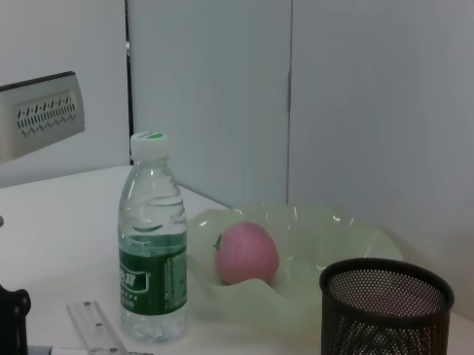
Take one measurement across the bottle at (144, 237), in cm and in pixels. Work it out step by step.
Physical size ≈ 5.7 cm
Endpoints: (119, 238), (186, 236)
Apparent size = √((186 − 119)² + (238 − 236)²) = 67 px
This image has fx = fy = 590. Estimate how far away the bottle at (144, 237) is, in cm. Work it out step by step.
Distance = focal length × physical size / apparent size = 590 × 5.7 / 67 = 50.2 cm
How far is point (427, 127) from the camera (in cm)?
54.6
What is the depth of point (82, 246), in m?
0.720
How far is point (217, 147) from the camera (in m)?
0.837
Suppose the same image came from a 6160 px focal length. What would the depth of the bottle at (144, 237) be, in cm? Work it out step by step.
Distance = focal length × physical size / apparent size = 6160 × 5.7 / 67 = 524.1 cm
